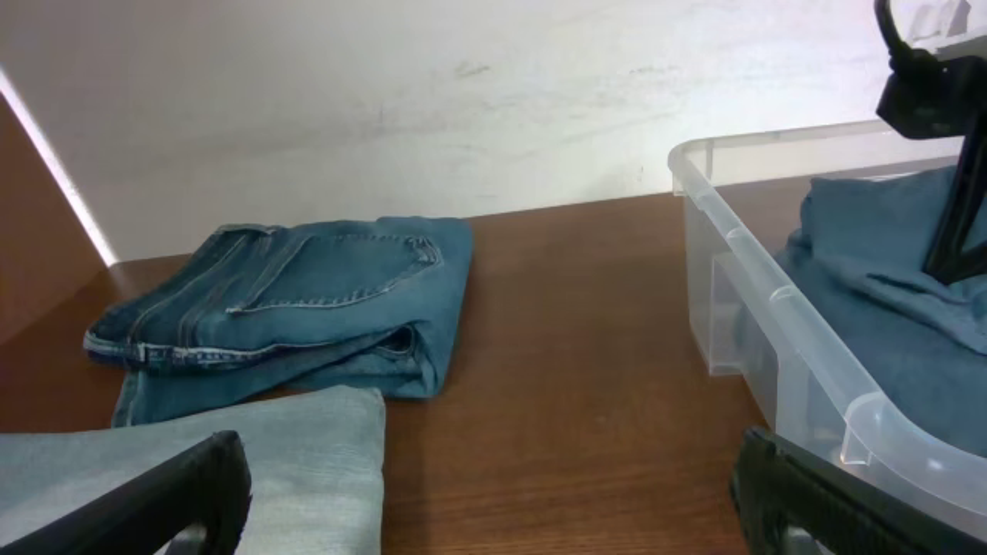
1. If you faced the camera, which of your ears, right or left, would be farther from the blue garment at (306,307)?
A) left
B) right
A
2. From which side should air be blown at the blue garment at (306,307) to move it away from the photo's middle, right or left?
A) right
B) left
A
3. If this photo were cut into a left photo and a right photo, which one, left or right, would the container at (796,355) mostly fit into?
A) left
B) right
B
